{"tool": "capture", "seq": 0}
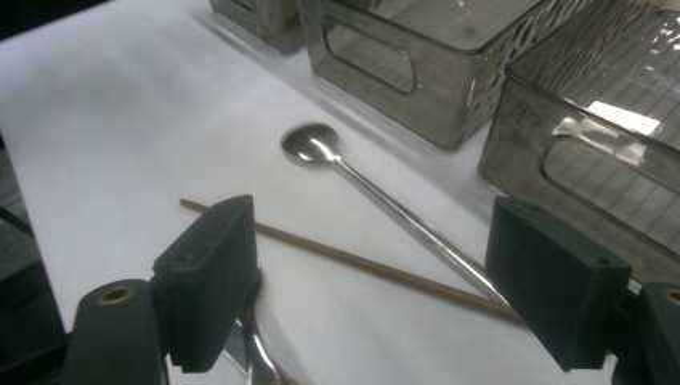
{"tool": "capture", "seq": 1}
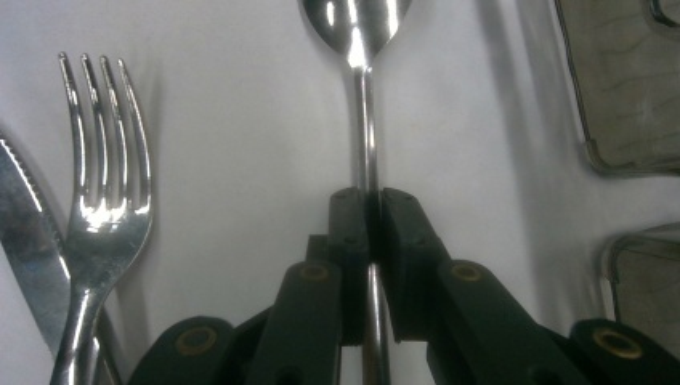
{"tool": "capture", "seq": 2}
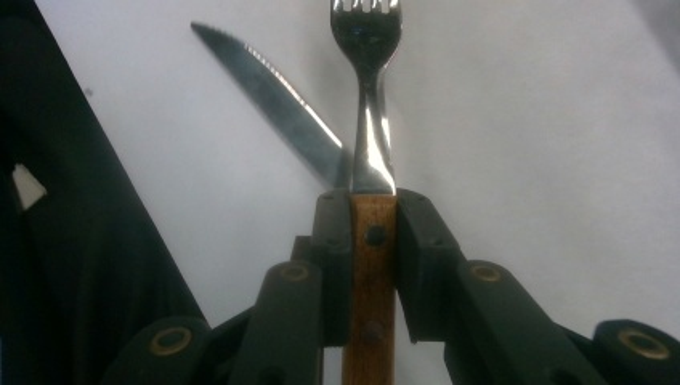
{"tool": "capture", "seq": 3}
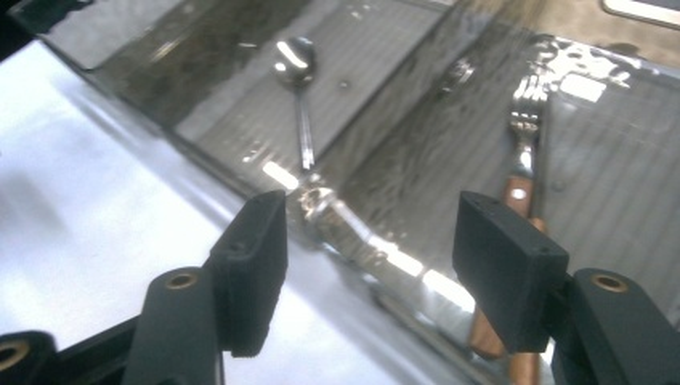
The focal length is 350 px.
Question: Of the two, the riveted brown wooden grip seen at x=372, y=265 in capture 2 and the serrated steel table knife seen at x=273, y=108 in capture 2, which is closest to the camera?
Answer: riveted brown wooden grip

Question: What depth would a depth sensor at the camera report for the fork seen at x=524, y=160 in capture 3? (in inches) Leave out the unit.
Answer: 9.1

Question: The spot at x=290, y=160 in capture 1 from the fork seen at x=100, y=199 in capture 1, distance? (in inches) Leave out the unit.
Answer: 2.3

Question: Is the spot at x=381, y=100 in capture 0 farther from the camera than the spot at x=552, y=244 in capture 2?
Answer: Yes.

